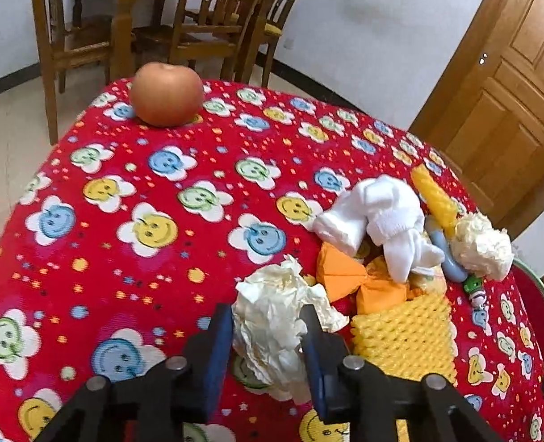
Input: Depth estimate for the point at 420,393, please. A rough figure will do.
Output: approximately 6 cm
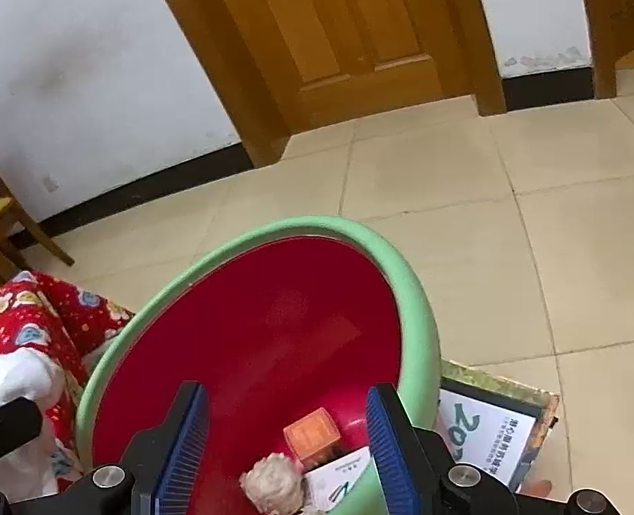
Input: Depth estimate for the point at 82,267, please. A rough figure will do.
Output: approximately 172 cm
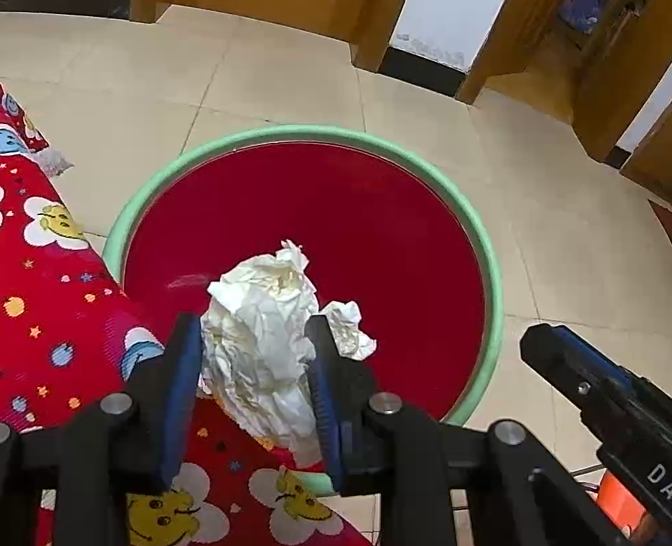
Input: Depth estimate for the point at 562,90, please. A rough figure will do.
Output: approximately 212 cm
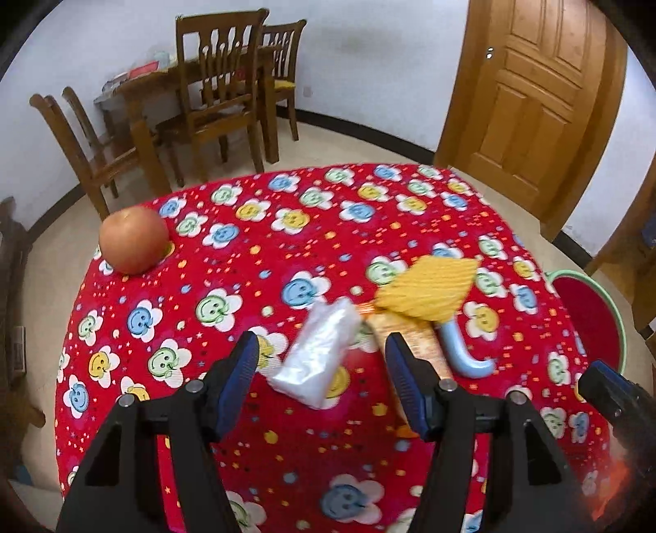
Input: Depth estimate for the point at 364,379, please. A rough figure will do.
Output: approximately 16 cm
